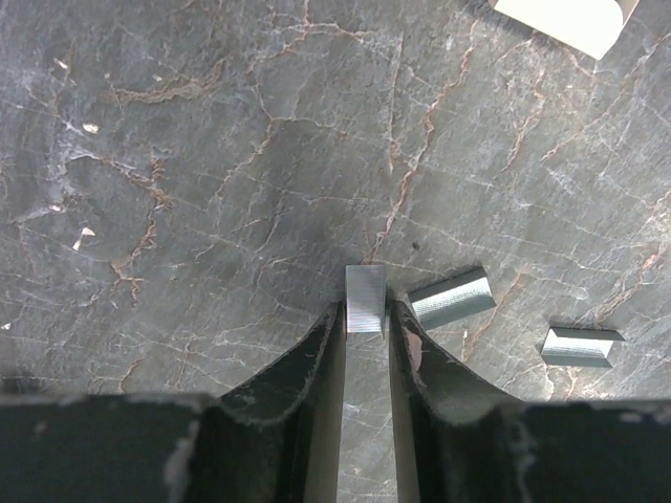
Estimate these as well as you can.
Question: Estimate how far the staples near (365,296) lies from the spot at (641,193) in the physical scene.
(A) 9.2 cm
(B) 14.2 cm
(C) 5.9 cm
(D) 22.0 cm
Answer: A

Question: Range to the table near (181,157)?
(A) 6.0 cm
(B) 12.9 cm
(C) 27.7 cm
Answer: B

Question: Calculate the distance from the table near (181,157) to the spot at (444,399).
(A) 4.5 cm
(B) 9.6 cm
(C) 43.5 cm
(D) 20.5 cm
Answer: B

Question: Is the spot at (641,193) at less than 8.6 cm from the camera?
(A) Yes
(B) No
Answer: B

Question: Does the spot at (444,399) or the spot at (318,238) sit farther from the camera?
(A) the spot at (444,399)
(B) the spot at (318,238)
Answer: B

Question: How far back from the lens is the staples near (365,296)?
(A) 49.8 cm
(B) 14.7 cm
(C) 27.0 cm
Answer: B

Question: What distance is the spot at (657,346) from the camera at?
(A) 8.5 cm
(B) 15.8 cm
Answer: B

Question: Camera distance of the spot at (337,417)?
(A) 5.8 cm
(B) 23.7 cm
(C) 11.7 cm
Answer: C

